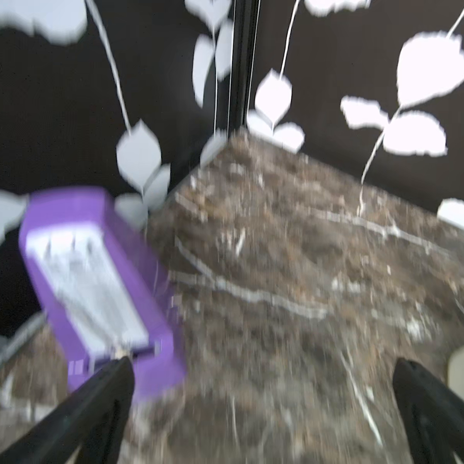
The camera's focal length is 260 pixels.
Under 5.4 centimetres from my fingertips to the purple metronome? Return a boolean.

false

